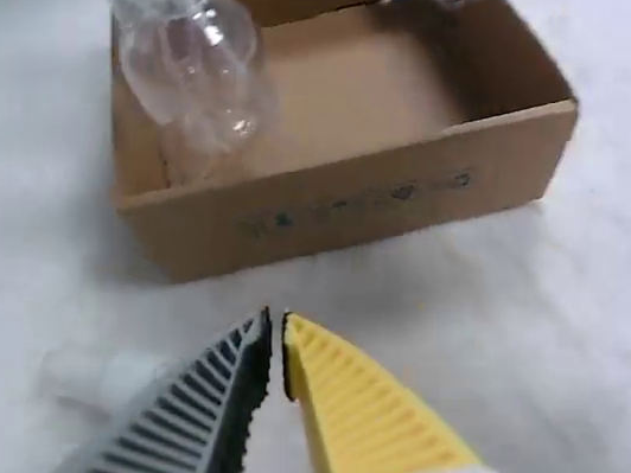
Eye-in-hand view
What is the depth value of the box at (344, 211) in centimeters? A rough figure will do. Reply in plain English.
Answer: The z-distance from the camera to the box at (344, 211) is 20 cm.
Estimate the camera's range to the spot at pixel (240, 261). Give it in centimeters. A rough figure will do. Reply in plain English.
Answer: From the viewpoint of this photo, the spot at pixel (240, 261) is 21 cm away.
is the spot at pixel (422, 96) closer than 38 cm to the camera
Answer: Yes
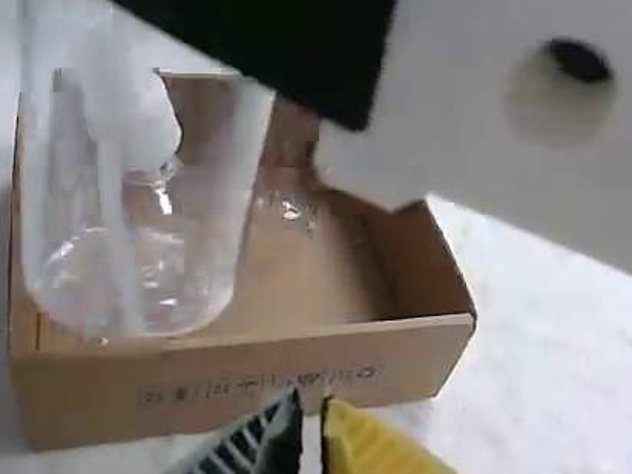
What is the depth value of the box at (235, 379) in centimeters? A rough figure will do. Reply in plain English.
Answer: The z-distance from the camera to the box at (235, 379) is 24 cm.
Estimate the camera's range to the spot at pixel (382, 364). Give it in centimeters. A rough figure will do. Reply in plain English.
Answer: From the viewpoint of this photo, the spot at pixel (382, 364) is 26 cm away.
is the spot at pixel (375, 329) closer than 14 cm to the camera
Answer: No
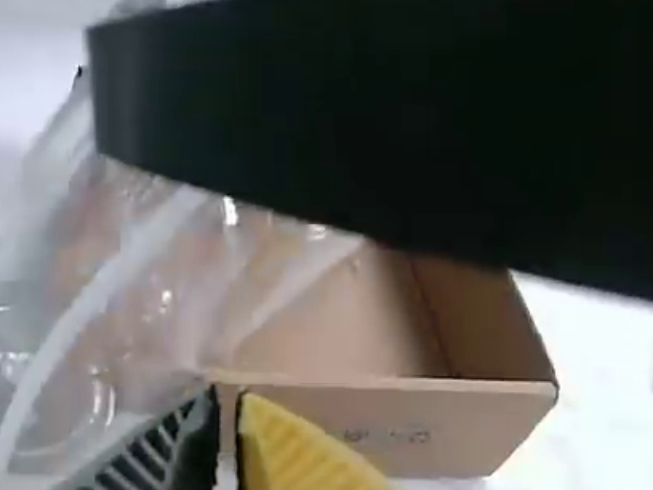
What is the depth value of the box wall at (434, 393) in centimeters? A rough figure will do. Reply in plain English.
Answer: The z-distance from the camera to the box wall at (434, 393) is 22 cm.
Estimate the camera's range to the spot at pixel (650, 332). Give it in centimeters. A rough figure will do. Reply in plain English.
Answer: From the viewpoint of this photo, the spot at pixel (650, 332) is 34 cm away.
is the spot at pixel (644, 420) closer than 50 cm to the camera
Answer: Yes
